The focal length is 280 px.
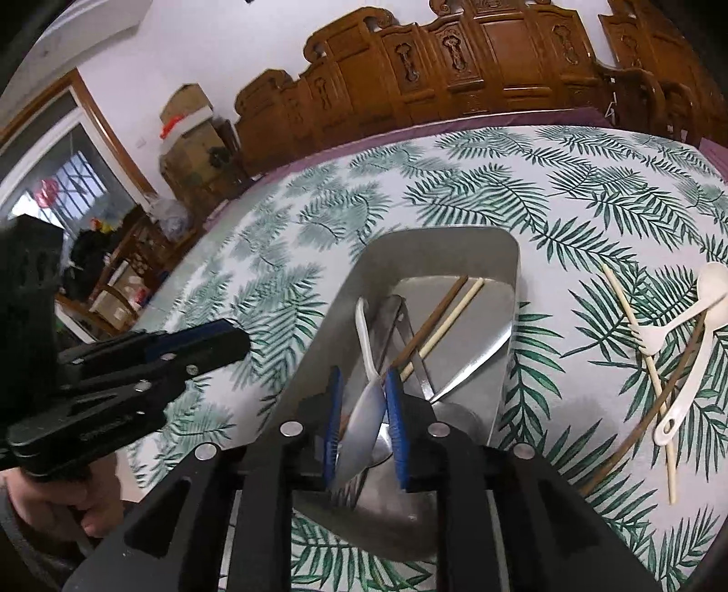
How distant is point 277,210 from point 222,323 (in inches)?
19.43

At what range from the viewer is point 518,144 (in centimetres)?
35.9

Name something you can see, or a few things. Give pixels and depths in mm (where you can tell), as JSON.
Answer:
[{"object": "metal tray", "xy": [455, 241], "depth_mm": 209}, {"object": "white plastic spoon", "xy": [364, 401]}, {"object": "white fork", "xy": [650, 340]}]

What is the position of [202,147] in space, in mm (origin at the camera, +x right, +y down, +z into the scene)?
(-1114, -1113, 1488)

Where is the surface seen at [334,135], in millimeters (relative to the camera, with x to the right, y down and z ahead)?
(-147, -909, 1284)

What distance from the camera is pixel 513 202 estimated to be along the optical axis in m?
0.271

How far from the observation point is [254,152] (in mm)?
1633

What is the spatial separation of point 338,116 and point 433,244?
135.9 cm

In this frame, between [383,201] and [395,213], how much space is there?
0.165ft

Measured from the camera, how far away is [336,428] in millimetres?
86

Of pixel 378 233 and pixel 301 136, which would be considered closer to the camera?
pixel 378 233

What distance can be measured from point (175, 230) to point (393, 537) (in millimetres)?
1997

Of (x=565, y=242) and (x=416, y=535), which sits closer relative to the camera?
(x=416, y=535)

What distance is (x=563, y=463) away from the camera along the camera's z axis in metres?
0.111

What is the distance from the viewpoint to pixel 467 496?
5.3 centimetres

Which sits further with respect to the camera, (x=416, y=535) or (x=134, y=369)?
(x=416, y=535)

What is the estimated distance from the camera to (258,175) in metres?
1.701

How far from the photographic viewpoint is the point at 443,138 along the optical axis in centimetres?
48.9
